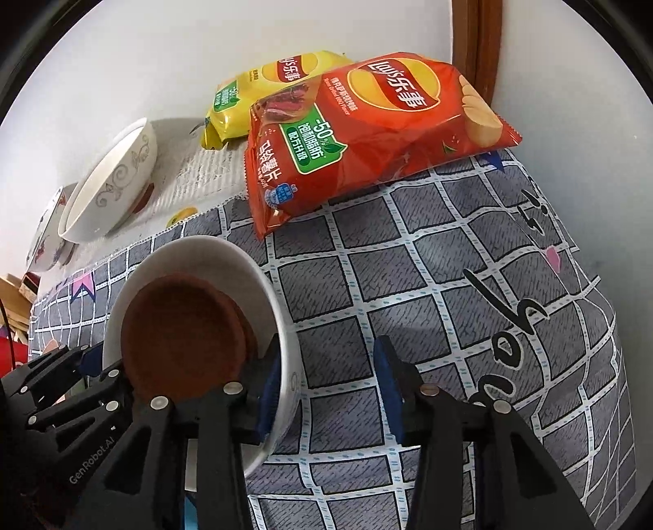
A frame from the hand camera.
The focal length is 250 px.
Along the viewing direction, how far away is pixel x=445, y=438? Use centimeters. ~5.3 cm
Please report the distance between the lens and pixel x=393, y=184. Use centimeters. ~16.4 cm
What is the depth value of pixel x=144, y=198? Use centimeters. ~24.1 cm
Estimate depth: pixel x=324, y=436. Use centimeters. ~10.8 cm
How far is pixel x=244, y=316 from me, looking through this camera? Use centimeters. ~11.7 cm
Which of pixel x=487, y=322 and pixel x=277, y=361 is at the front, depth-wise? Pixel x=277, y=361
